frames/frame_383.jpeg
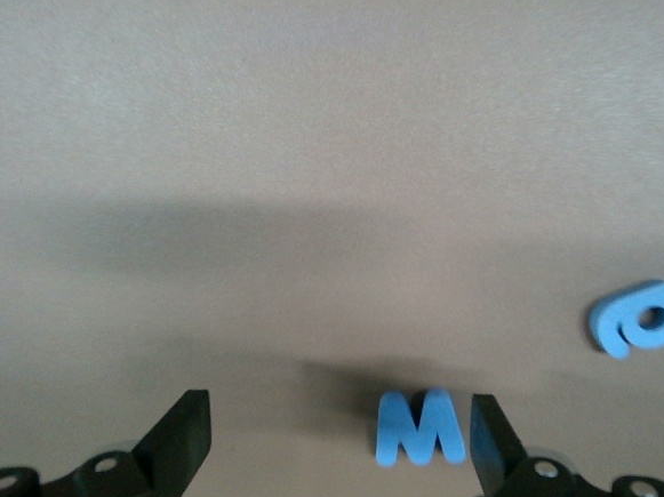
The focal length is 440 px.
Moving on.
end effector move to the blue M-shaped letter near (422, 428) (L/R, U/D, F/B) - Right by 1.3 inches, then down by 0.6 inches, then forward by 0.8 inches.
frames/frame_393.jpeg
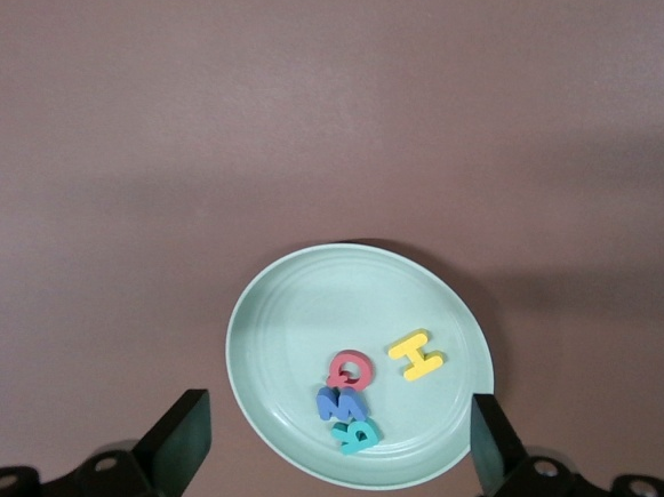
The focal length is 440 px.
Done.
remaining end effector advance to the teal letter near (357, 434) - 7.1 inches.
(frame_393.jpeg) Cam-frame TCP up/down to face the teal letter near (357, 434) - Down.
